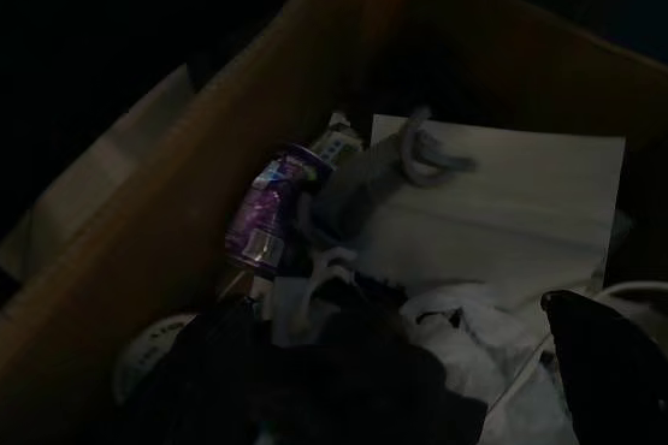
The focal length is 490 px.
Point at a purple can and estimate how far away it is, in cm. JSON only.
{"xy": [259, 232], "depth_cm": 35.3}
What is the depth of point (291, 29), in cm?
32.5
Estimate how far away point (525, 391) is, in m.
0.289
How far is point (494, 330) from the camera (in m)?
0.299
